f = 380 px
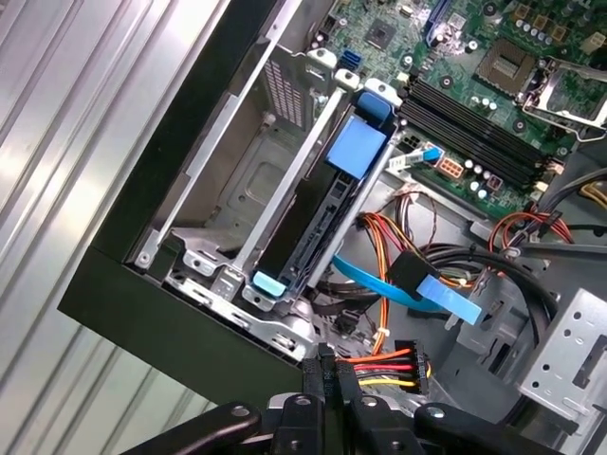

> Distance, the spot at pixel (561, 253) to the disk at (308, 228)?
19.2 centimetres
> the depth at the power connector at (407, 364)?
17.8 centimetres
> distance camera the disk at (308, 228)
19.5 centimetres
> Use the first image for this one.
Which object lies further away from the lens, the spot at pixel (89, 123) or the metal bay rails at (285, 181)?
the spot at pixel (89, 123)
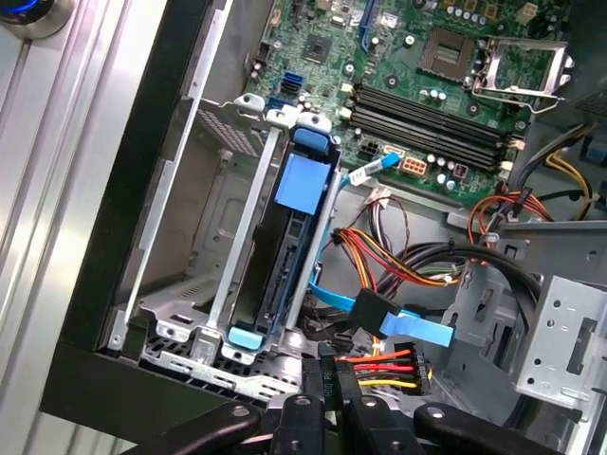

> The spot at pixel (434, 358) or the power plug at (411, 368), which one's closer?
the power plug at (411, 368)
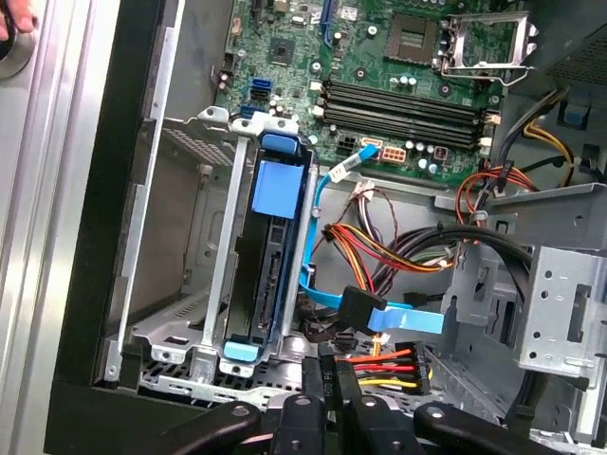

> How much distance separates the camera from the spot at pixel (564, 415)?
19.0 centimetres
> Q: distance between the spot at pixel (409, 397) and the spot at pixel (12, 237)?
37.6 centimetres
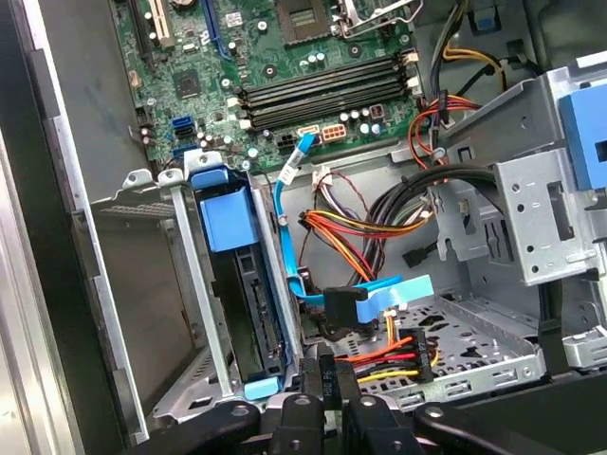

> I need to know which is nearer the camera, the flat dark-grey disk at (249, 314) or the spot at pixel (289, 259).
the flat dark-grey disk at (249, 314)
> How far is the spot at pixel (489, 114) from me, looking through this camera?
23.0 centimetres
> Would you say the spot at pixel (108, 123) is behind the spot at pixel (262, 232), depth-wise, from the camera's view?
yep
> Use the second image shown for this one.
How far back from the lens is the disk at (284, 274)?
19.4 centimetres
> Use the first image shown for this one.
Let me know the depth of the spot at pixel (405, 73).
32.9 centimetres
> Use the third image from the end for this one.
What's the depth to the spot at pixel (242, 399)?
17.8 centimetres
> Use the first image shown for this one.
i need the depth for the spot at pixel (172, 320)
17.7 centimetres
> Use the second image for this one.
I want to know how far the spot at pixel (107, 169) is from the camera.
35.0 centimetres
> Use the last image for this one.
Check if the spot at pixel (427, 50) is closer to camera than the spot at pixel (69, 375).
nope
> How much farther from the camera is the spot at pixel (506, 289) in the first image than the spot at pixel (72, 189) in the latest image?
11.4 centimetres
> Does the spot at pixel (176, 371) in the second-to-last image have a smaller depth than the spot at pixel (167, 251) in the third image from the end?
yep
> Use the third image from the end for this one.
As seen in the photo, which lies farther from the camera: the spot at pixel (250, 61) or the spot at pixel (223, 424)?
the spot at pixel (250, 61)
